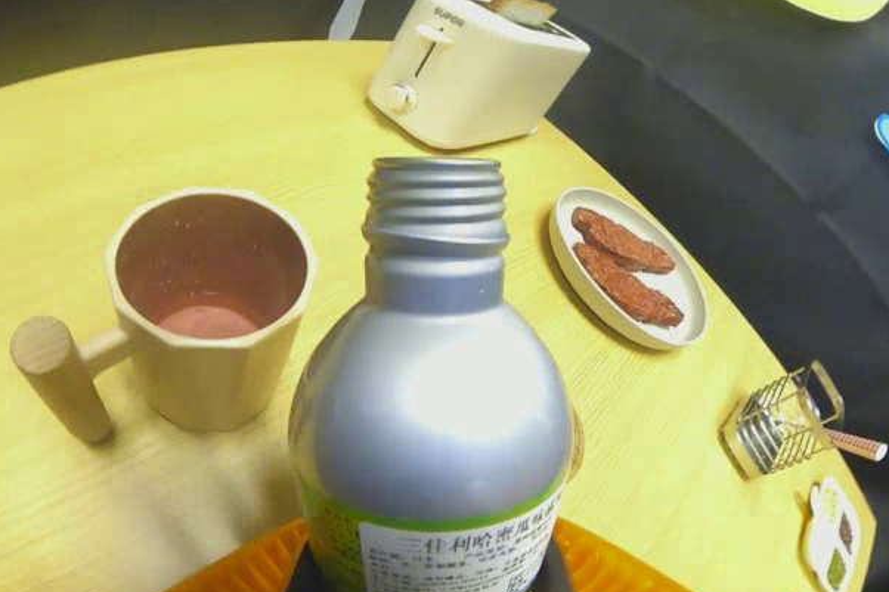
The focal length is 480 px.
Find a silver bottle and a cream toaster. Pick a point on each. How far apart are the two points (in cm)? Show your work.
Silver bottle: at (431, 405), depth ≈ 8.2 cm
Cream toaster: at (473, 68), depth ≈ 36.2 cm
Gap in the image plane ≈ 28.4 cm
Depth gap = 36.2 - 8.2 = 28.0 cm
Straight-line distance = √(gap in the image plane² + depth gap²) = √(28.4² + 28.0²) = 39.9 cm
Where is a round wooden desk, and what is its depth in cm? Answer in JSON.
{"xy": [65, 139], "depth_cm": 30.0}
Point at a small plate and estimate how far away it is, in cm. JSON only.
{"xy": [678, 328], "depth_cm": 40.4}
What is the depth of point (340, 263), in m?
0.324
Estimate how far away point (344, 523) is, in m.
0.089
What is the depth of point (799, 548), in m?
0.329
